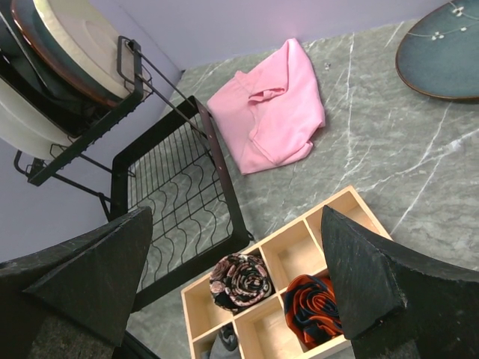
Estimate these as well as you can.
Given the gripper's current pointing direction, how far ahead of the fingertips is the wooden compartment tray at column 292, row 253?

around 11.7 centimeters

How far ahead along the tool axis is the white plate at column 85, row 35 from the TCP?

around 34.5 centimeters

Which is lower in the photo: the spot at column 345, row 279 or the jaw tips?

the spot at column 345, row 279

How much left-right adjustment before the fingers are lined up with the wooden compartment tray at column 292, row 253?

right by 7.6 centimeters

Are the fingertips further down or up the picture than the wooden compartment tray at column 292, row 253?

up

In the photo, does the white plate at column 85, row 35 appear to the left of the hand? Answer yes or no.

yes

